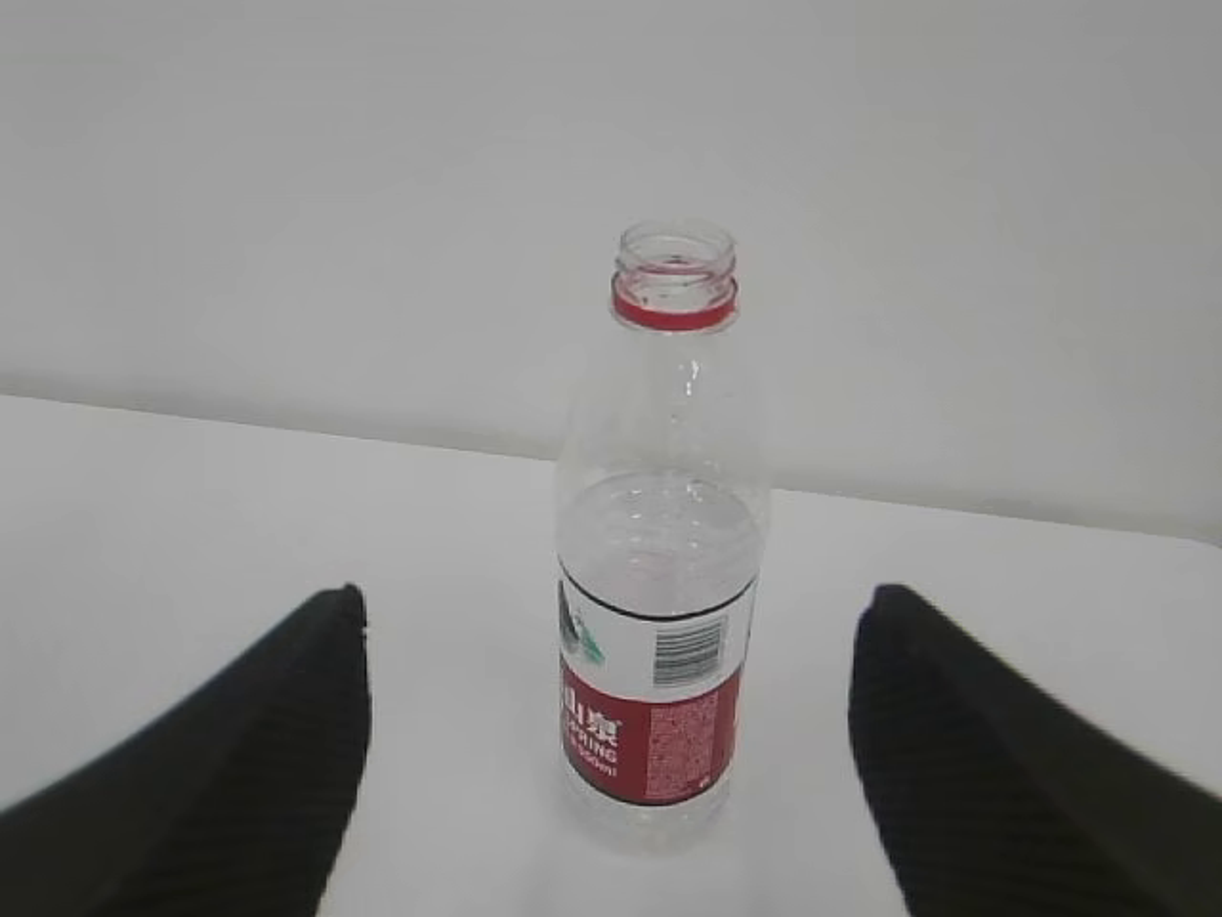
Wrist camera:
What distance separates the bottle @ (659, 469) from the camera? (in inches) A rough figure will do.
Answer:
10 inches
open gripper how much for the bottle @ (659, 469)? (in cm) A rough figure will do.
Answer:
6 centimeters
